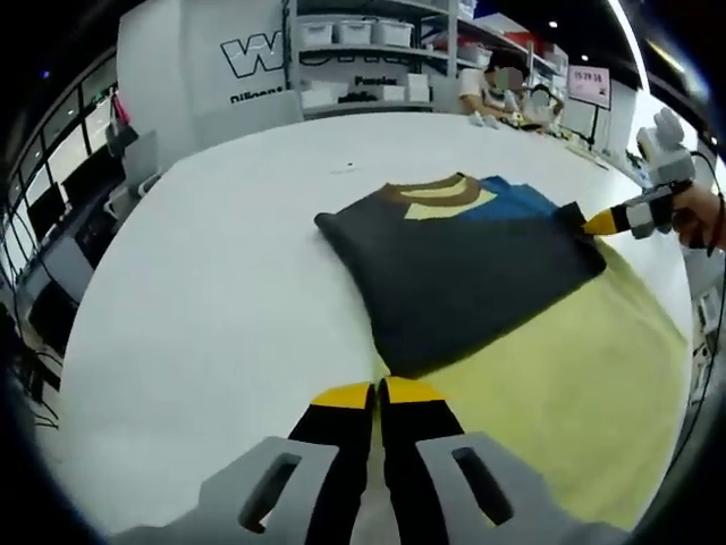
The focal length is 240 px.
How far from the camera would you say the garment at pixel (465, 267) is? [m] The range from the camera to the garment at pixel (465, 267) is 0.171 meters.
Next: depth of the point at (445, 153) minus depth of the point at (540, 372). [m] The depth gap between the point at (540, 372) and the farther point at (445, 153) is 0.285 meters.
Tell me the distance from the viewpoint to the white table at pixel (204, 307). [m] The camera sees the white table at pixel (204, 307) at a depth of 0.158 meters.
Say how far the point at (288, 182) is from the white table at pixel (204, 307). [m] The point at (288, 182) and the white table at pixel (204, 307) sit about 0.218 meters from each other.
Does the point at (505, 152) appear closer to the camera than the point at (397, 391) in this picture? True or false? False.
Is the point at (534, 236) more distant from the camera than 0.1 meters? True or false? True.
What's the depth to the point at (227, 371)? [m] Seen from the camera, the point at (227, 371) lies at a depth of 0.122 meters.
